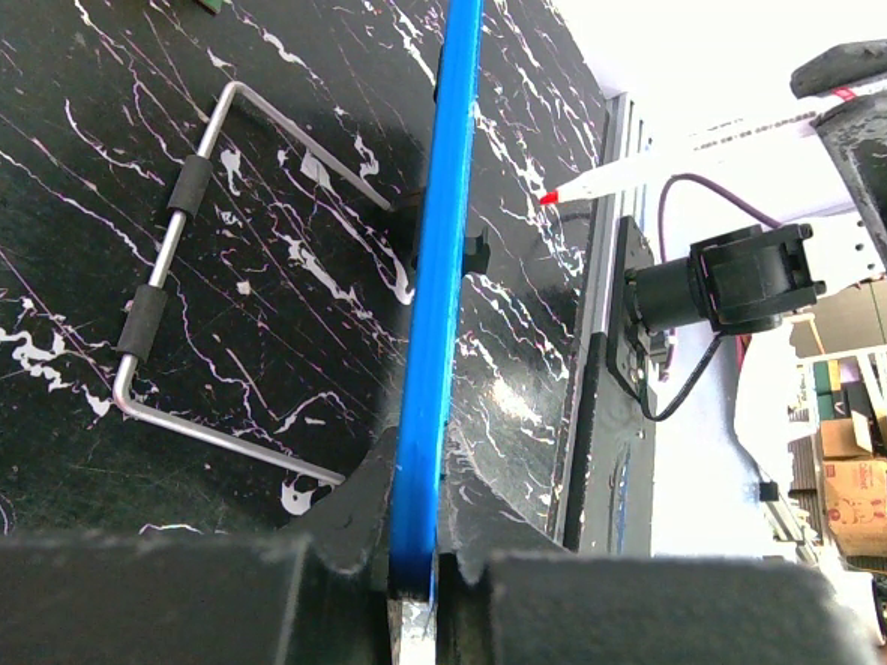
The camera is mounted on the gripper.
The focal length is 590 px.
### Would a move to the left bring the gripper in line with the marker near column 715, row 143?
no

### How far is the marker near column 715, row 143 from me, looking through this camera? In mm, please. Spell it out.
one hundred sixty millimetres

